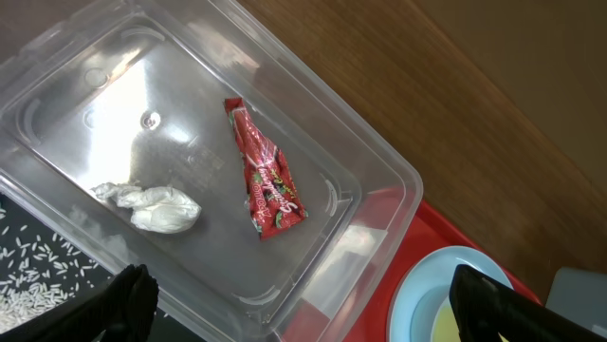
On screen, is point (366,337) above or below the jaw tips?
below
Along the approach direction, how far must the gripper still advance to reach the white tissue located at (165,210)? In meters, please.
approximately 0.136 meters
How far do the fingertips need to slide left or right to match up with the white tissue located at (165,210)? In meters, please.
left 0.111 meters
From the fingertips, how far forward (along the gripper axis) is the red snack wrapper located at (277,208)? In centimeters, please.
approximately 18.0 centimeters
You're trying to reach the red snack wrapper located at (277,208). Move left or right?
left
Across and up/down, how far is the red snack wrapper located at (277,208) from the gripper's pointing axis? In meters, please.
left 0.026 meters, then down 0.090 meters
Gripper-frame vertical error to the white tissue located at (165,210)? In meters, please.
down 0.064 meters
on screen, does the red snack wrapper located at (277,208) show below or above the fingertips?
above
